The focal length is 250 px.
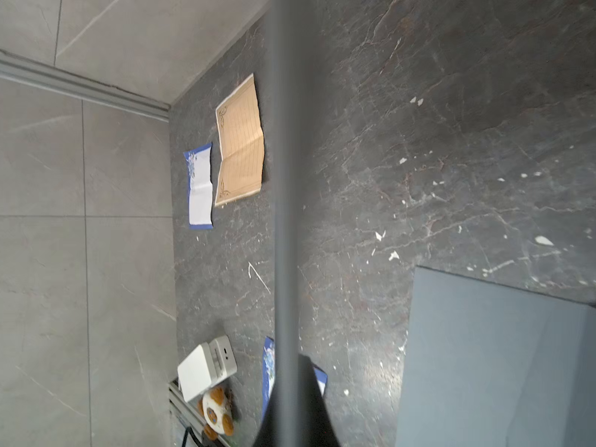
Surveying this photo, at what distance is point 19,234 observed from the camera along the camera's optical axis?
1.713ft

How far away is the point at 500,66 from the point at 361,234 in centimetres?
17.7

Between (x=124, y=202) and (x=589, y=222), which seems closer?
(x=589, y=222)

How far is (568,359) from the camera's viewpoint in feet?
0.563

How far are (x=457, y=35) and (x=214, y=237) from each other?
18.34 inches

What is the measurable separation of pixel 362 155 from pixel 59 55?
656 millimetres

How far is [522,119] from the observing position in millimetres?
187

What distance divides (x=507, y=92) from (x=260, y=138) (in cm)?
30.8

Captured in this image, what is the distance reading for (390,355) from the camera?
10.22 inches

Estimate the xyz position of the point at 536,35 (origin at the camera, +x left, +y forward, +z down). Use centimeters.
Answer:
(-17.4, 18.2, -12.8)

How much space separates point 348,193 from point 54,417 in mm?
764

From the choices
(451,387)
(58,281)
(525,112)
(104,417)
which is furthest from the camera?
(104,417)

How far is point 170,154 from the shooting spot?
67.2 cm

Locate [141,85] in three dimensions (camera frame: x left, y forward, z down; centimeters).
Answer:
(38.8, 62.6, -31.9)

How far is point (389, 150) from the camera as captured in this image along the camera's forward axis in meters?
0.258

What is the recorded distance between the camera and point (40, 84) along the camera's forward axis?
1.807 feet

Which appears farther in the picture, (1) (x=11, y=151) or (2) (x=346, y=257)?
(1) (x=11, y=151)

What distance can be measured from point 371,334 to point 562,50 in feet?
0.881

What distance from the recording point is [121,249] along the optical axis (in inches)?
25.35

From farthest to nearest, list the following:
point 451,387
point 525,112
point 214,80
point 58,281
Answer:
point 58,281 > point 214,80 > point 451,387 > point 525,112

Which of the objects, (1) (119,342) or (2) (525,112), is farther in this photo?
(1) (119,342)

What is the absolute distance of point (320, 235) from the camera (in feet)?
1.060

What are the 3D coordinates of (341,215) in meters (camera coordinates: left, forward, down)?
(-0.052, 0.300, -0.009)
